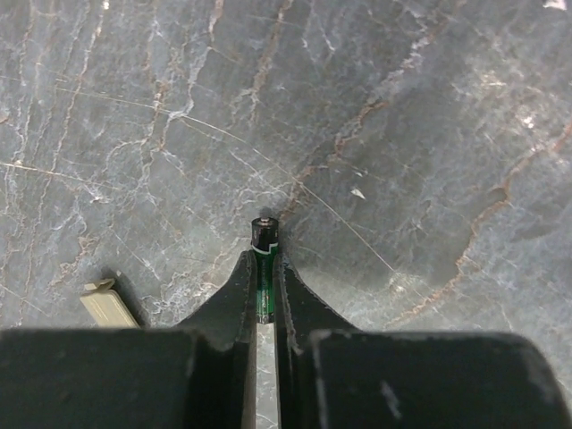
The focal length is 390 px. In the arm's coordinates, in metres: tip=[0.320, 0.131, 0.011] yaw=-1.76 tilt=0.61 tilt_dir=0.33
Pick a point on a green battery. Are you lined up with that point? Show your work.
Green battery: pixel (264, 223)
Where the gripper would land, going straight down: (271, 254)
Error right in the image ~ -0.002 m
Error up in the image ~ 0.014 m
Image right, in the arm's axes = (cos(yaw), sin(yaw)) = (cos(-1.76), sin(-1.76)) = (-0.188, -0.982)
Image up, in the arm's axes = (-sin(yaw), cos(yaw)) = (0.982, -0.188)
Move = error right * image right + error up * image up = -0.002 * (-0.188, -0.982) + 0.014 * (0.982, -0.188) = (0.014, -0.001) m
New position = tip + move = (0.320, 0.131) + (0.014, -0.001) = (0.334, 0.130) m
Length of the move = sqrt(0.014**2 + (-0.001)**2) = 0.014 m
Lined up (within 0.02 m)? 0.014 < 0.02, so yes
